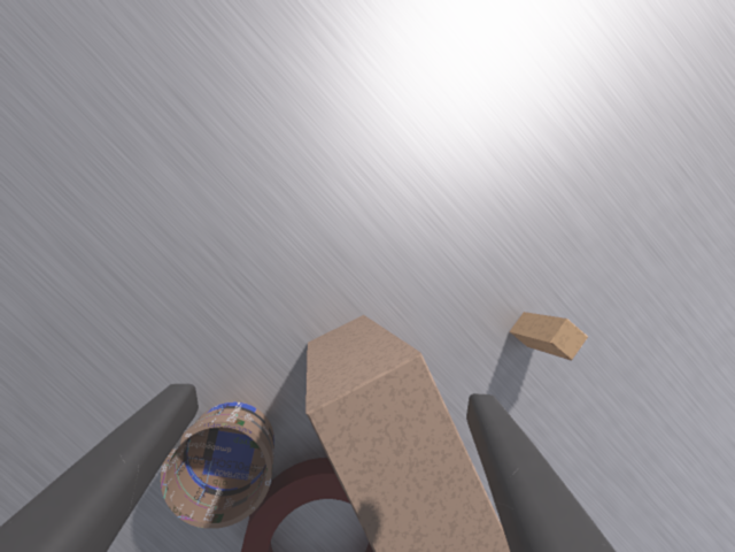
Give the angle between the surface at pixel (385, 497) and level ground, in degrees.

0

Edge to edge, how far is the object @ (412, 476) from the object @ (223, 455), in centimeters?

5

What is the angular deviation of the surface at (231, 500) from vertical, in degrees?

3

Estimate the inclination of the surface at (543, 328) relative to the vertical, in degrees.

0

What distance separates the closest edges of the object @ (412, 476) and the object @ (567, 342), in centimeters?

10

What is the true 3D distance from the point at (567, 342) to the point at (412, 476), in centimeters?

17

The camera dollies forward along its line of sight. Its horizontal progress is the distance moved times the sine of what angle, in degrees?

9

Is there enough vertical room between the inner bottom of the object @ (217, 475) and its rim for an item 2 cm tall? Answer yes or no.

yes

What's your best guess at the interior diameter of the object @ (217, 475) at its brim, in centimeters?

6

